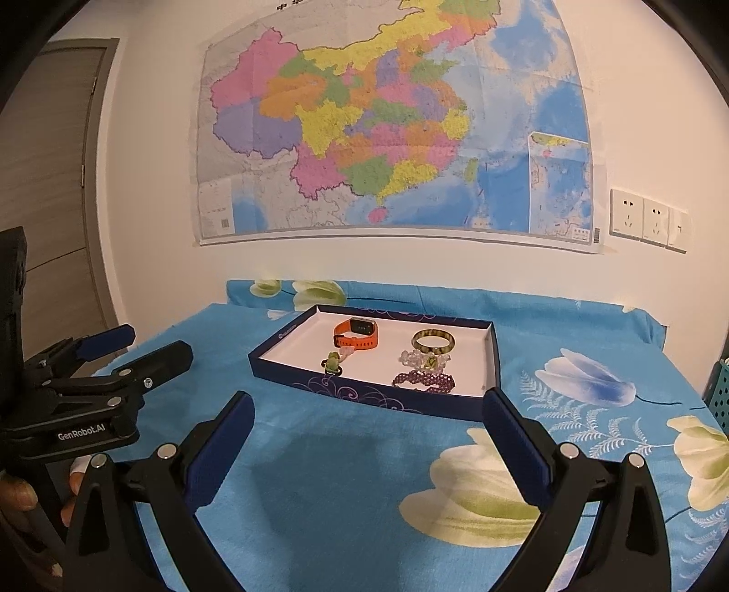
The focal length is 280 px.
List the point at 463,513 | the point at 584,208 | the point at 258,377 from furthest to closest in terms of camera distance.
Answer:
the point at 584,208, the point at 258,377, the point at 463,513

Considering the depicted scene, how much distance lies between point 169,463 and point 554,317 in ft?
1.784

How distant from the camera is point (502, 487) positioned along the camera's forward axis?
17.3cm

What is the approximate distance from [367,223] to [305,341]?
9.75 inches

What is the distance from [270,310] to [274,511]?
427 millimetres

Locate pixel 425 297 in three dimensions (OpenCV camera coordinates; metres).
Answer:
(0.107, -0.032, 0.498)

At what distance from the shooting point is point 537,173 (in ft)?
1.218

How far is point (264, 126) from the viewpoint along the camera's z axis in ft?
1.581

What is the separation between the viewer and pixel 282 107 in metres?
0.453

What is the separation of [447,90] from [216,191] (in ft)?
1.867

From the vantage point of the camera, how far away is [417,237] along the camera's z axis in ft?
1.599

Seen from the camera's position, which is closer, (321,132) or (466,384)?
(466,384)

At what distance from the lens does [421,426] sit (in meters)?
0.254

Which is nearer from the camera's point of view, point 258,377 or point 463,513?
point 463,513

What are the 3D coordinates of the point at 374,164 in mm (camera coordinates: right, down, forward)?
(15, -274, 455)

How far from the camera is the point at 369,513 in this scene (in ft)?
0.555

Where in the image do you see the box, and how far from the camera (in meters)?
(318, 387), 0.303 meters

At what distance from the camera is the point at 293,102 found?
0.442 meters
